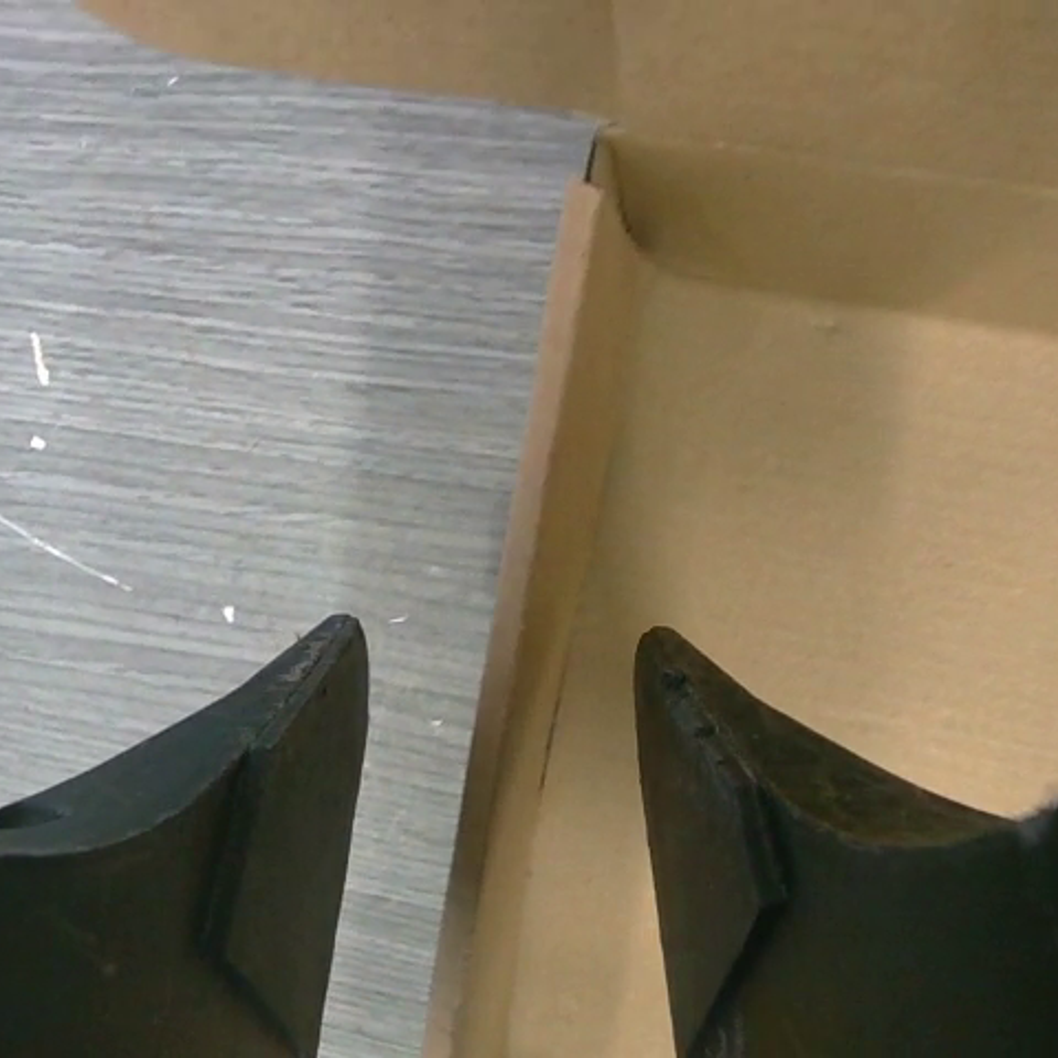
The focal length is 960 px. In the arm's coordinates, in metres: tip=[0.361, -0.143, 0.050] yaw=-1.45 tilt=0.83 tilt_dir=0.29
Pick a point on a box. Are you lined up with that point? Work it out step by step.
Box: at (988, 439)
Going straight down, the gripper lands at: (531, 616)
Offset right in the image ≈ 0.081 m
Offset up in the image ≈ 0.034 m
Image right, in the arm's axes = (cos(yaw), sin(yaw)) = (cos(-1.45), sin(-1.45)) = (0.121, -0.993)
Image up, in the arm's axes = (-sin(yaw), cos(yaw)) = (0.993, 0.121)
Move = offset right · image right + offset up · image up = 0.081 · (0.121, -0.993) + 0.034 · (0.993, 0.121) = (0.044, -0.076) m
Target = tip + move = (0.361, -0.143) + (0.044, -0.076) = (0.405, -0.219) m
Length of the move = √(0.044² + (-0.076)²) = 0.088 m
Lined up (within 0.02 m)? 0.088 ≥ 0.02, so no
